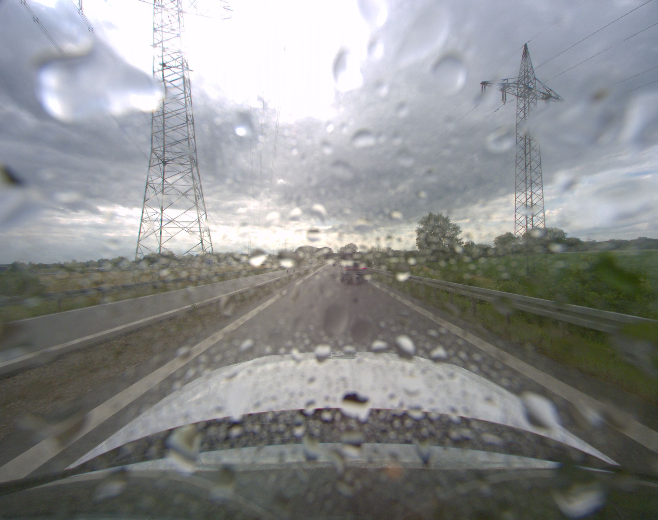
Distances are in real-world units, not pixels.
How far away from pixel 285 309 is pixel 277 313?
71 cm

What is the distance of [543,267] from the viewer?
24.3 feet

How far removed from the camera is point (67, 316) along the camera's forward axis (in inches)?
338

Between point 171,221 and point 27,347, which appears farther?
point 171,221

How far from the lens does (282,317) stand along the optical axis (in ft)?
22.5

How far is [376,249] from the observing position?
40.2 meters

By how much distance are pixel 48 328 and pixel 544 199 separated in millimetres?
42474

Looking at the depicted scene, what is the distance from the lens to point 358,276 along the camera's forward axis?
15303 mm

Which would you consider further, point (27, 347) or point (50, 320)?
point (50, 320)

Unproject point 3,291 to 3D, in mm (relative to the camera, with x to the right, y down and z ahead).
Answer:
(-44230, 4403, 33034)

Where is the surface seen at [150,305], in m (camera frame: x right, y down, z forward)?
(-7.51, 1.90, 10.08)

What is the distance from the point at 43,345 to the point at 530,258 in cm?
4222

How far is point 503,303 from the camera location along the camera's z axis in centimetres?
551

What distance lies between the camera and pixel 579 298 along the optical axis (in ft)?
21.5

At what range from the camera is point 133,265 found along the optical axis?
3564cm

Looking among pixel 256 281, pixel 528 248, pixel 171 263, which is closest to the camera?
pixel 256 281

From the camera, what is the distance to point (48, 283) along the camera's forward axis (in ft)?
129

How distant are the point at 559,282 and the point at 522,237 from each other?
2982 cm

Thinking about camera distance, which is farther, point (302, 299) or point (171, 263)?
point (171, 263)

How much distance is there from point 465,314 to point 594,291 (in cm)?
331

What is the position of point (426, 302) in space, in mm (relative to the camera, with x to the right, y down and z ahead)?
(3281, 1529, 8697)

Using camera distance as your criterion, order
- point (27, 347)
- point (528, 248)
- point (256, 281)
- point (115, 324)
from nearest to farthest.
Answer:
point (27, 347) < point (115, 324) < point (256, 281) < point (528, 248)

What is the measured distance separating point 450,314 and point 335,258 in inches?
365
